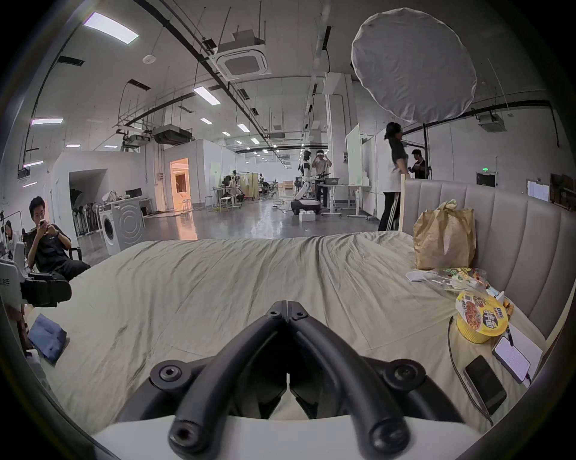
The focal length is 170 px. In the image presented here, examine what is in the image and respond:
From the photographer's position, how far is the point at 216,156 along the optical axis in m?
6.905

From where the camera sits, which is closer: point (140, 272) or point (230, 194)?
point (140, 272)

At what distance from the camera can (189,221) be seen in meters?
4.351

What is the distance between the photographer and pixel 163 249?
0.860m

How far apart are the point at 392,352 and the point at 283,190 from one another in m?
6.897

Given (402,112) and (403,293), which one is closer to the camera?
(403,293)

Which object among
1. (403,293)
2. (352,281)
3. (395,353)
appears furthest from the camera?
(352,281)

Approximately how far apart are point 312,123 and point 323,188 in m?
3.953

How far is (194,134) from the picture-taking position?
240.50 inches

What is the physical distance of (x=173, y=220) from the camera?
460.1 cm

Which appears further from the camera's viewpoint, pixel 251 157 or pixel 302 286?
pixel 251 157

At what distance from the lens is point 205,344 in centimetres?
29.7

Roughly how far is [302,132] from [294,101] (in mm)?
1467

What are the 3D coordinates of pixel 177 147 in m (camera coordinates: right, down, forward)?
(-4.879, -3.658, 5.933)

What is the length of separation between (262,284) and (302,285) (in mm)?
133

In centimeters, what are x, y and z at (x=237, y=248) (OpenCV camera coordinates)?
(-26.7, 9.5, 86.2)

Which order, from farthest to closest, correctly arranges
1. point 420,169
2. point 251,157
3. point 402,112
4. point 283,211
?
point 251,157, point 283,211, point 420,169, point 402,112

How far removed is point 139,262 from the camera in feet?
2.221

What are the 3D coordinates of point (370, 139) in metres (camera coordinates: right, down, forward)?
(1.806, -2.006, 3.129)

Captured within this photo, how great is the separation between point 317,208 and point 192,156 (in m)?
5.874

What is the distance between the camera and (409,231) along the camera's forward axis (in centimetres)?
88.9

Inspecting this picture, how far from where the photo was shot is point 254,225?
357.5 centimetres

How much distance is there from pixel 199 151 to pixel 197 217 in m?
3.243
